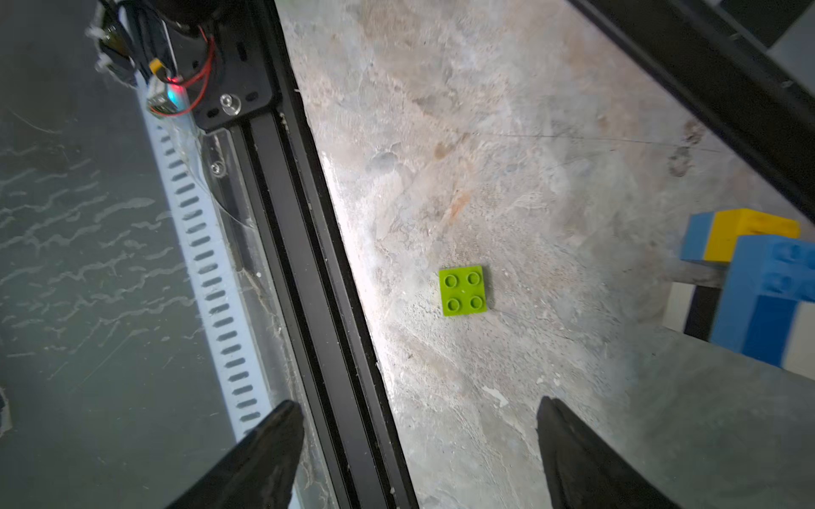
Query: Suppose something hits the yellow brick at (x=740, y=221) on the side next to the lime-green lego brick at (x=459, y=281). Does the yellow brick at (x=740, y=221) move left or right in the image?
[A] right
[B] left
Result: A
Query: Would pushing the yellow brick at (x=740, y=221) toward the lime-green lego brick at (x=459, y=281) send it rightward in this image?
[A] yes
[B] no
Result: B
